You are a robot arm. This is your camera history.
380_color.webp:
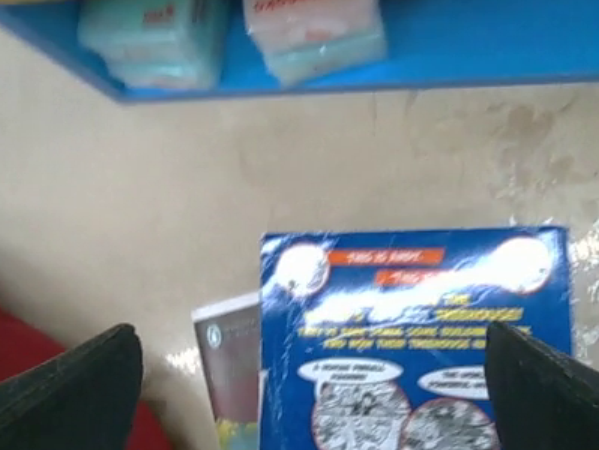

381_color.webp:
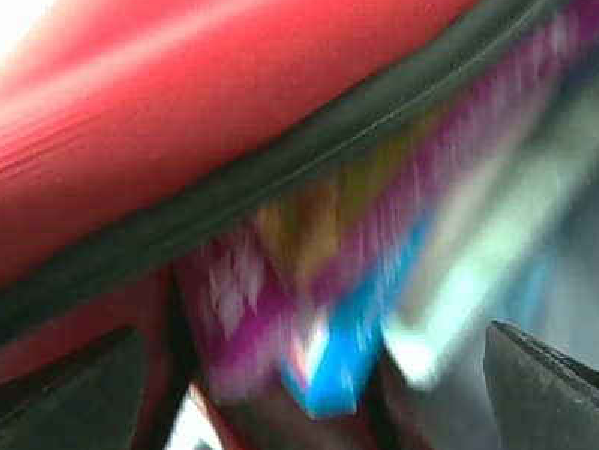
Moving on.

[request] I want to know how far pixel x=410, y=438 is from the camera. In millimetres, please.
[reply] 290 millimetres.
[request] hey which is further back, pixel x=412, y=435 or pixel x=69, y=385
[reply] Pixel x=412, y=435.
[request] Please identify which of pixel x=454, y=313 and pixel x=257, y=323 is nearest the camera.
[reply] Pixel x=257, y=323.
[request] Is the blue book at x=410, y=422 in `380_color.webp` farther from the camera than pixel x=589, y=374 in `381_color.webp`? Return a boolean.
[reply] True
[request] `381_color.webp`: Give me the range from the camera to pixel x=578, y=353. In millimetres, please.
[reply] 231 millimetres.
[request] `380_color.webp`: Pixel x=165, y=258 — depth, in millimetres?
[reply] 391 millimetres.
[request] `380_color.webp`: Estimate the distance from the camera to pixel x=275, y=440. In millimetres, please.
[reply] 248 millimetres.
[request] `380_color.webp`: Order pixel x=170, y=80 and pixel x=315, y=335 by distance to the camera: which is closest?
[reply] Pixel x=315, y=335.
